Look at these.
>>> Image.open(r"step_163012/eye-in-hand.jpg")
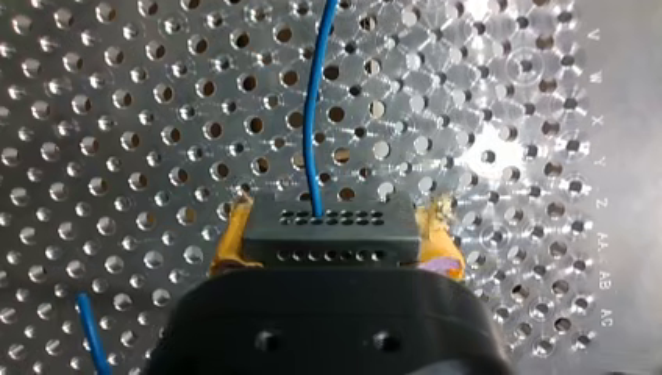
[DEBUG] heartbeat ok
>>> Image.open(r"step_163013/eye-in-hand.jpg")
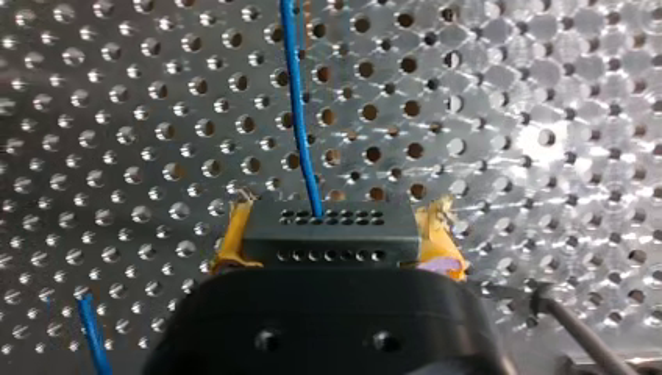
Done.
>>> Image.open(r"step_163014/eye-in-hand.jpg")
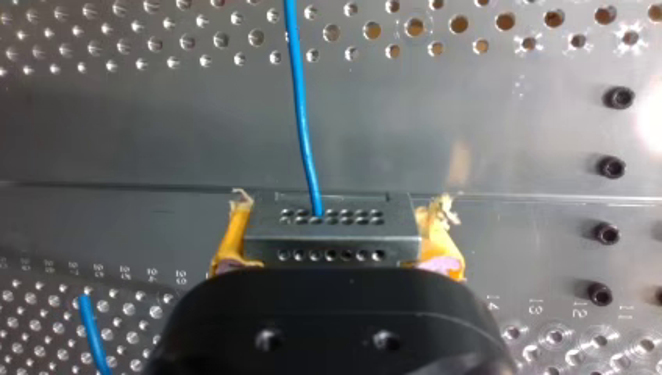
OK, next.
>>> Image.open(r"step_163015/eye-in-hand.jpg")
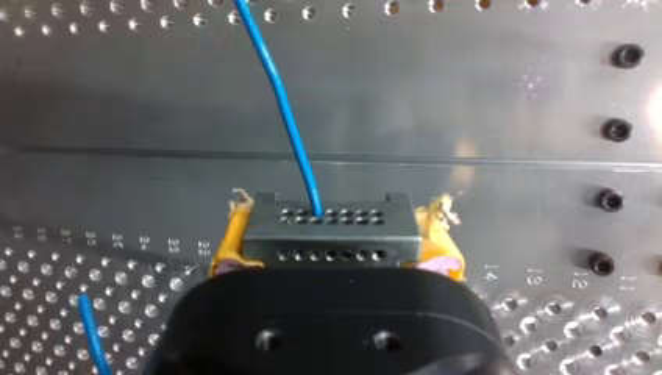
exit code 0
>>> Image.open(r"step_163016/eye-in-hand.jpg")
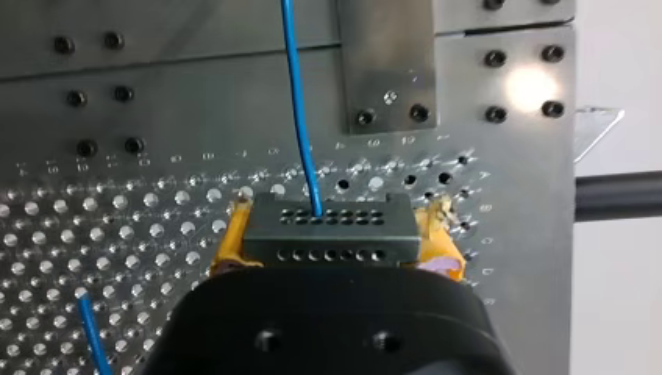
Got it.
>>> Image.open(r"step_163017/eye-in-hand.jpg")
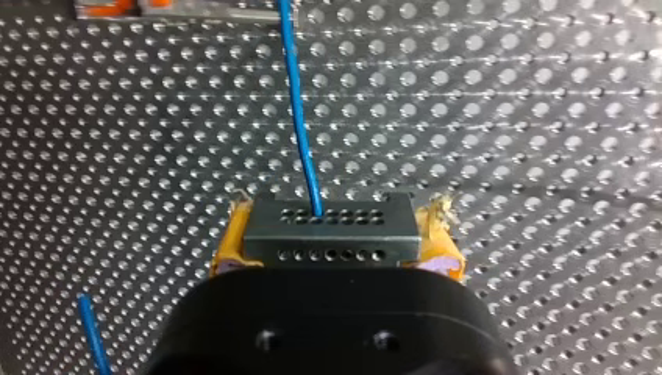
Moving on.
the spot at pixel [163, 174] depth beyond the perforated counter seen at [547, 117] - 9.8 cm.
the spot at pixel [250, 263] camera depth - 11.9 cm.
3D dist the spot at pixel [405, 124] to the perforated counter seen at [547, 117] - 8.7 cm.
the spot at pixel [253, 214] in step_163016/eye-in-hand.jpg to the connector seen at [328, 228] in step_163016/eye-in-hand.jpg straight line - 2.2 cm.
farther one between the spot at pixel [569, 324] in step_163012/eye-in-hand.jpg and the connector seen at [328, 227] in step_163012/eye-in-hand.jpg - The spot at pixel [569, 324] in step_163012/eye-in-hand.jpg.
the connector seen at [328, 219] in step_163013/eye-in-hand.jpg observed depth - 11.7 cm.
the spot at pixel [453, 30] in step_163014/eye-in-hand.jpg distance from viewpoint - 21.6 cm.
